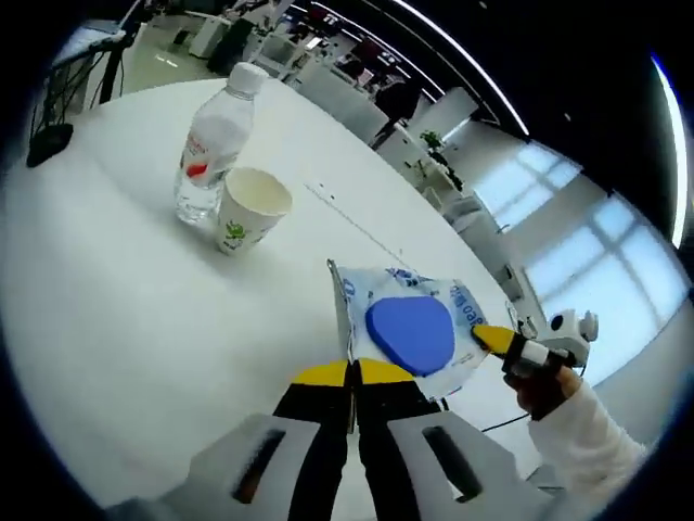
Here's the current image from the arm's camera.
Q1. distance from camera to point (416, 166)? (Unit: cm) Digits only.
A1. 443.4

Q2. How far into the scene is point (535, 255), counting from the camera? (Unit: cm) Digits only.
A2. 215.6

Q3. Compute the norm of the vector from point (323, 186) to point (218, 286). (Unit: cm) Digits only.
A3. 31.5

